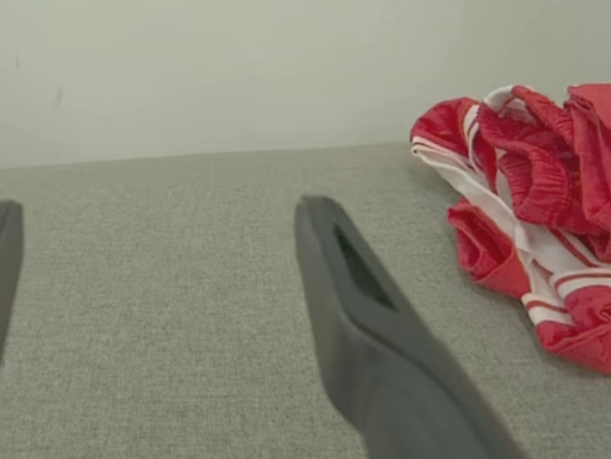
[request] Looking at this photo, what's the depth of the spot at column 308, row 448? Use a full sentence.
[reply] The camera depth at the spot at column 308, row 448 is 9.9 inches.
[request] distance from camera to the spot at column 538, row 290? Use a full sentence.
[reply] The spot at column 538, row 290 appears at a camera distance of 12.3 inches.
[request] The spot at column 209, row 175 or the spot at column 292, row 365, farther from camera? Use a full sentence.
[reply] Between the spot at column 209, row 175 and the spot at column 292, row 365, the more distant from the lens is the spot at column 209, row 175.
